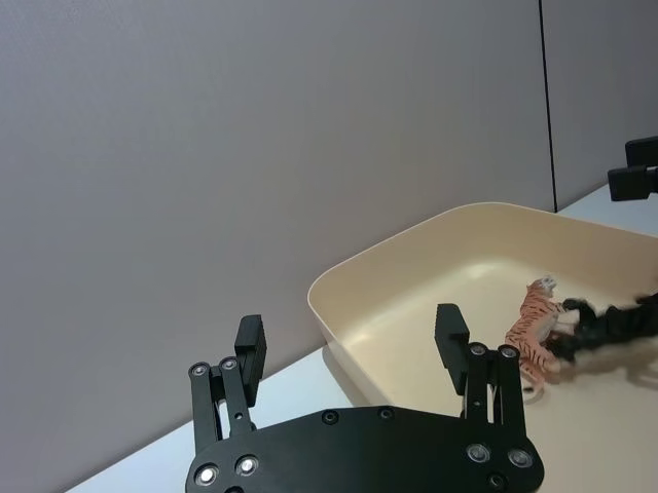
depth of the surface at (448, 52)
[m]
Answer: I'd say 0.406 m.
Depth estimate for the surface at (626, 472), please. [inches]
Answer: Roughly 9.6 in.
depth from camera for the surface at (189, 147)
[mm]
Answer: It's about 323 mm away.
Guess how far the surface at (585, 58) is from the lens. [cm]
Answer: Somewhere near 49.4 cm.
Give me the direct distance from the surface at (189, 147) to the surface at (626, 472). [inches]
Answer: roughly 14.6 in
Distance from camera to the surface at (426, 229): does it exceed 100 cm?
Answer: no
